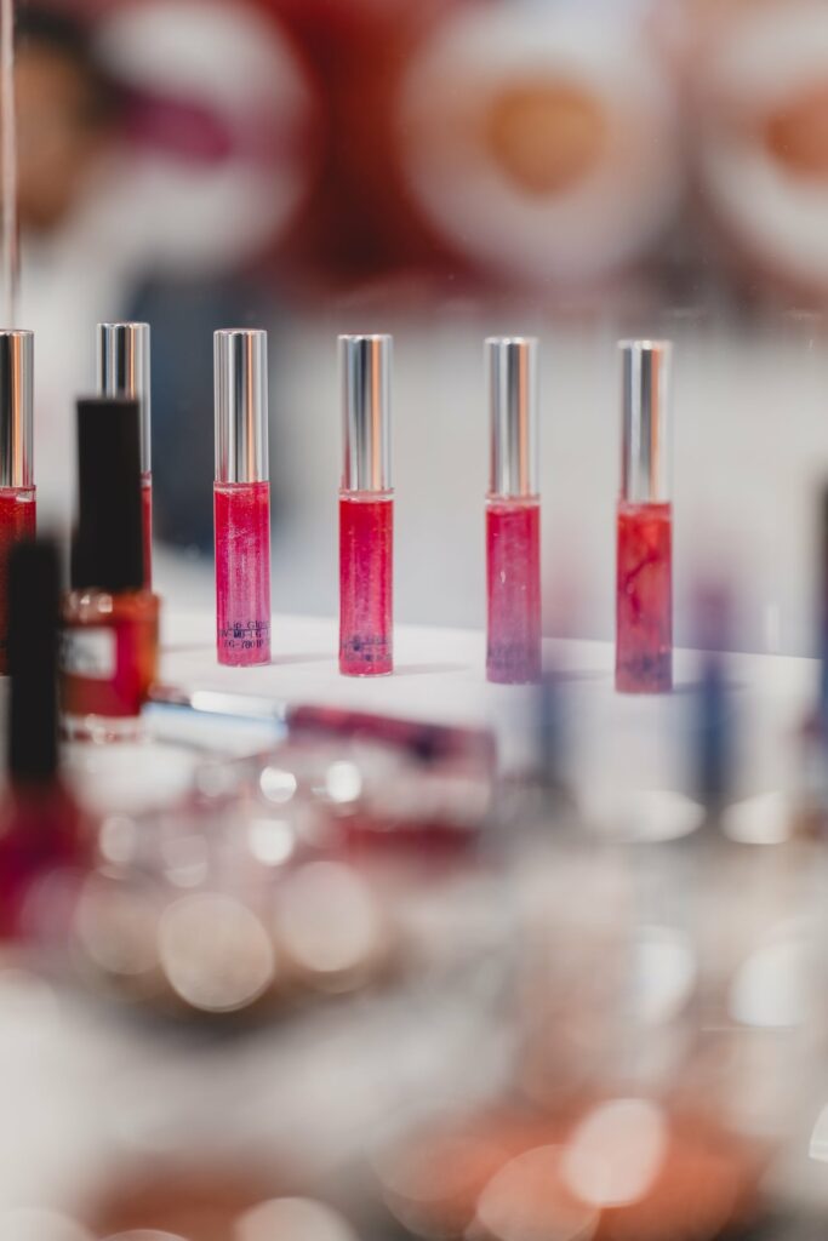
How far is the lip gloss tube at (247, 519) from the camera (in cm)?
73.0
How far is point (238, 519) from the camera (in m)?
0.723
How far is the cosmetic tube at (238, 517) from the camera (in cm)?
73.0
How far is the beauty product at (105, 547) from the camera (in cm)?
63.9
